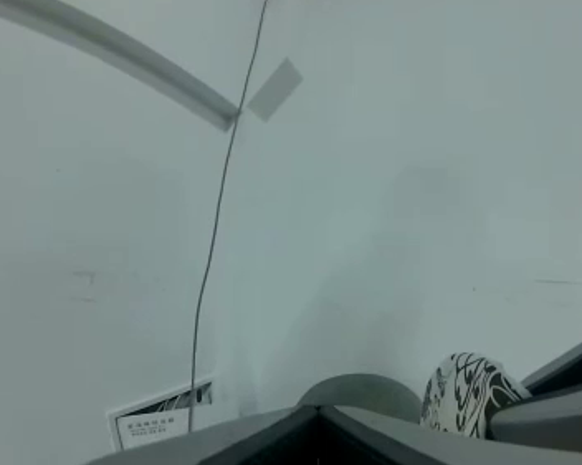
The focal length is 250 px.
Question: How far does the camera sit from the spot at pixel [417, 270]?
Options: 34.3 cm | 49.6 cm
Answer: 49.6 cm

Question: How far would I have to move to get from the spot at pixel [429, 131] to the spot at pixel [435, 136] in a straight line?
Answer: 2.1 cm

Question: What distance separates the spot at pixel [240, 106] from the camera?
Options: 71.4 cm | 101.5 cm
Answer: 71.4 cm

Question: What's the depth to the spot at pixel [176, 431]?
Options: 7.3 cm | 43.3 cm | 13.2 cm | 23.9 cm
Answer: 43.3 cm

Question: The spot at pixel [124, 315] and the spot at pixel [245, 93]: distance?
Options: 32.1 cm | 65.6 cm
Answer: 65.6 cm

